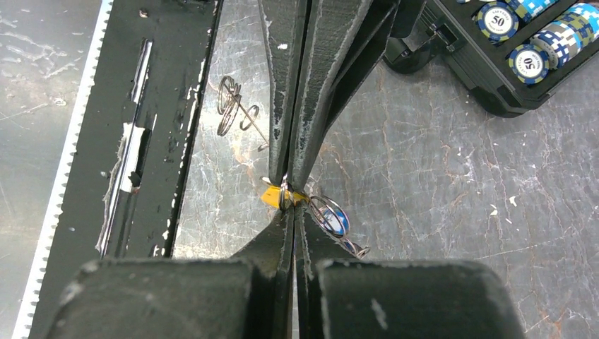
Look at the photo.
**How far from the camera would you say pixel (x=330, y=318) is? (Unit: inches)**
It's 1.3 in away.

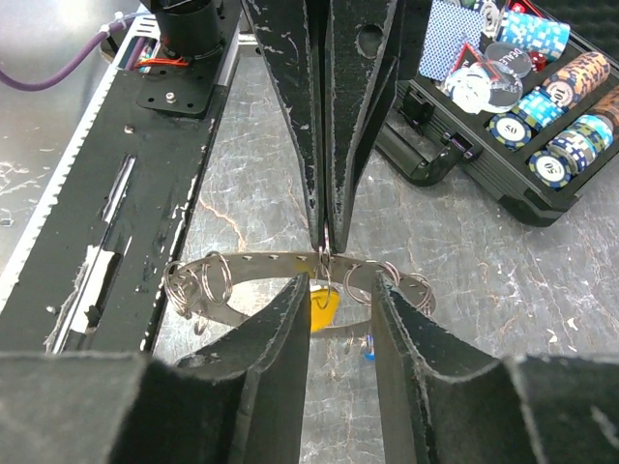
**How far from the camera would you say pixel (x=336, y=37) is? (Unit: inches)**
It's 4.8 in away.

